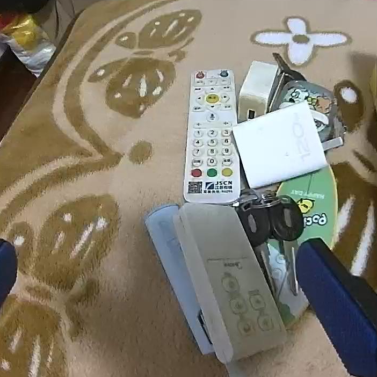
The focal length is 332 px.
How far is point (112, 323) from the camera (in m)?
0.21
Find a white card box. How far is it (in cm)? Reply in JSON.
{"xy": [282, 146], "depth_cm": 23.0}
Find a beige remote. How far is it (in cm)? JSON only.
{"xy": [234, 281], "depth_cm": 18.7}
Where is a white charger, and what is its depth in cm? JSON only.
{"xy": [258, 90], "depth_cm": 25.4}
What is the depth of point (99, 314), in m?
0.22
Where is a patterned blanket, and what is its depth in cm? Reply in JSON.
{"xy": [108, 332], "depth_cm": 20.9}
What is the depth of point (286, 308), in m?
0.19
